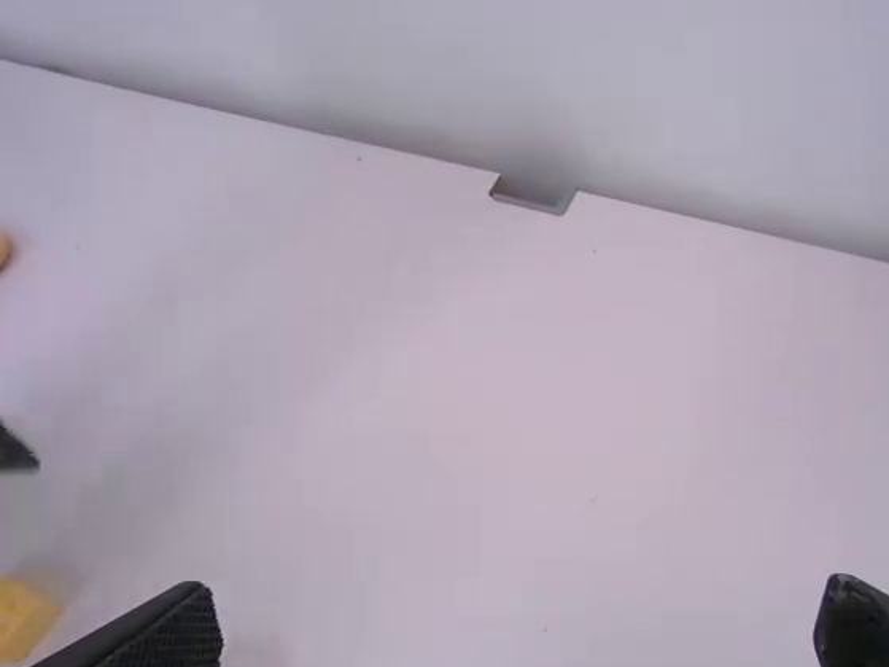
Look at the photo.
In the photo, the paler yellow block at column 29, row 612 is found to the left of the gripper.
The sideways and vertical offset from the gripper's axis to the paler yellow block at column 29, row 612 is 25.0 cm to the left and 17.1 cm down.
